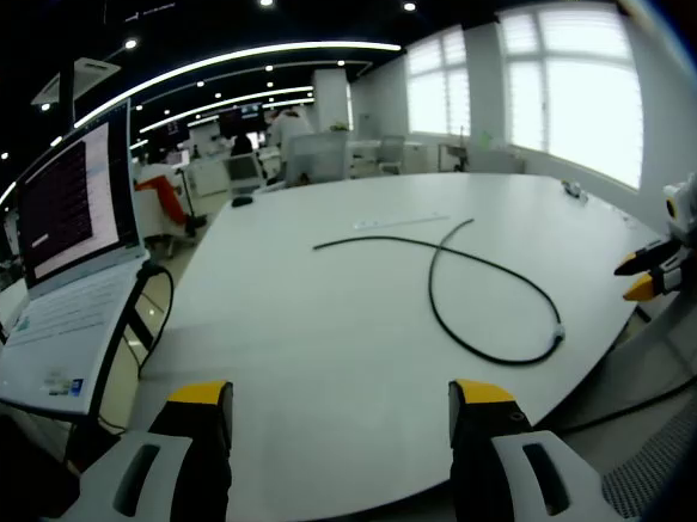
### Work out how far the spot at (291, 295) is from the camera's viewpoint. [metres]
It's 0.361 metres away.

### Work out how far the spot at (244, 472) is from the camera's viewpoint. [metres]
It's 0.155 metres away.

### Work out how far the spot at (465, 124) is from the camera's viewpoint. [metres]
It's 2.347 metres away.

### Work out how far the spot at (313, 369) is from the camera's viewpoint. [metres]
It's 0.262 metres away.

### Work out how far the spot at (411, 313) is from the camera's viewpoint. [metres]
It's 0.340 metres away.

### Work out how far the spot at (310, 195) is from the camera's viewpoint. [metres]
It's 0.709 metres away.

